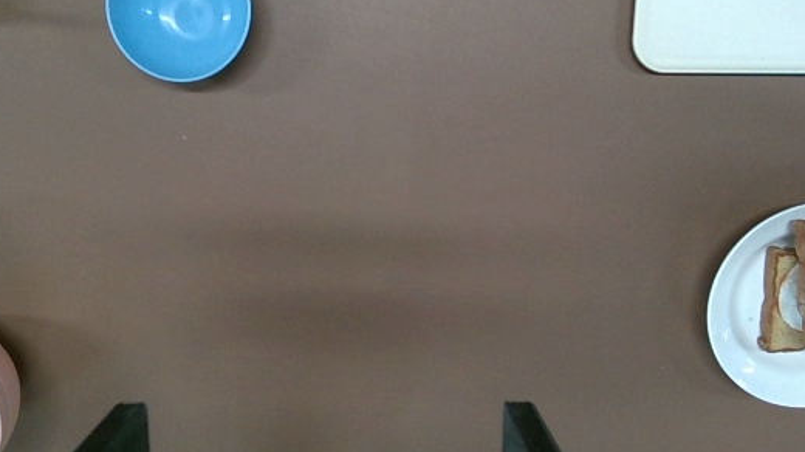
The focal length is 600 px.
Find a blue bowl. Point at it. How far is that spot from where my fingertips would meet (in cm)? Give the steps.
Where the fingertips would meet: at (328, 414), depth ≈ 16.4 cm
Blue bowl: at (180, 8), depth ≈ 58.7 cm
Forward = object depth - fingertip depth = 58.7 - 16.4 = 42.3 cm
Right of the fingertips ≈ -17.2 cm
Down from the fingertips ≈ -23.9 cm
Straight-line distance = sqrt(forward^2 + right^2 + down^2) = sqrt(42.3^2 + (-17.2)^2 + (-23.9)^2) = 51.5 cm
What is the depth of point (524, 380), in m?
0.66
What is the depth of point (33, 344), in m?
0.67
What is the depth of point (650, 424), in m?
0.67
